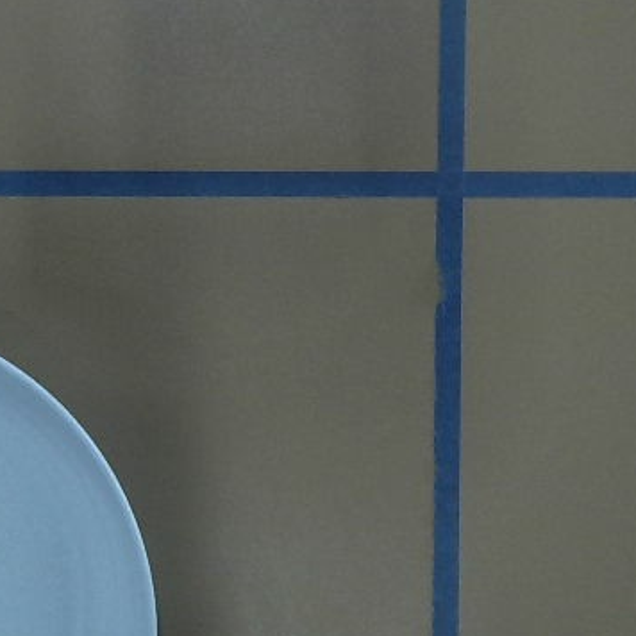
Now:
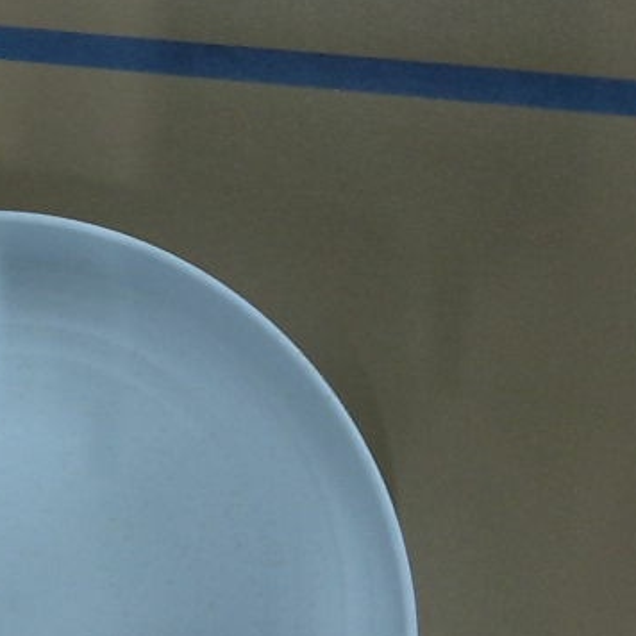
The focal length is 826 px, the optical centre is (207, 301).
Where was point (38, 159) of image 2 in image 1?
out of view
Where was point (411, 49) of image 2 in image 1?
[156, 165]
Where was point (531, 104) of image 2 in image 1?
[237, 191]
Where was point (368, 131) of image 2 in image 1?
[136, 221]
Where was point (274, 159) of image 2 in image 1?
[78, 247]
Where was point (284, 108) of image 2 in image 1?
[80, 213]
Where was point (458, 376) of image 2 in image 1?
[215, 371]
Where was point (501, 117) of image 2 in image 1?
[219, 202]
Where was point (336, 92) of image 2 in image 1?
[112, 199]
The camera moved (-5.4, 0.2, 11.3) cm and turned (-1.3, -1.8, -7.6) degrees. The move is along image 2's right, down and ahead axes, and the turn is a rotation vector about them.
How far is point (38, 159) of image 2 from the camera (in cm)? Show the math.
Match in image 1: out of view, so can't triangulate
Depth: about 21.6 cm
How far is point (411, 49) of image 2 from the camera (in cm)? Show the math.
Match in image 1: (156, 165)
Lens distortion: small
Corrected for the turn = (156, 165) rotated by (1.3, 1.8, 7.6) degrees = (201, 142)
Parallax in x = 201 - 411 = -210 px
Pixels from centre = 201 - 207 = -6 px
Depth = (focal length * move right - pixels from centre * move ahead) / parallax = (826 * (-5.4) - (-6) * 11.3) / (-210) = (-4460.4 - (-67.8)) / (-210) = -4392.6 / (-210) = 20.9 cm
